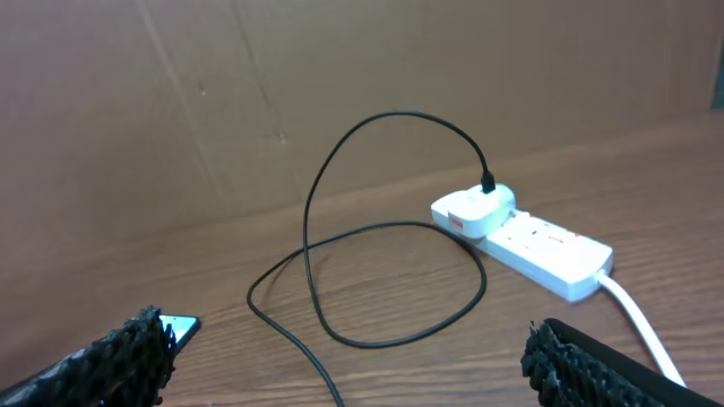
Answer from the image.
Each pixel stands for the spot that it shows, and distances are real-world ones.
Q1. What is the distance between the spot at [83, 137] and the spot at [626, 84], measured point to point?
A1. About 88.7 cm apart.

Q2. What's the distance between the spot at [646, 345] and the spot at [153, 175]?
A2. Around 71.4 cm.

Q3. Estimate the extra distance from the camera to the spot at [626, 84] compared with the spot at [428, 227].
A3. About 7.3 cm further away.

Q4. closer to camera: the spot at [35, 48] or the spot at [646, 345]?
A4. Going with the spot at [646, 345].

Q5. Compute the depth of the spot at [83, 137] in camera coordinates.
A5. Maybe 63.3 cm.

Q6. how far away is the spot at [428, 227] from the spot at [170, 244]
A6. Straight line: 46.1 cm.

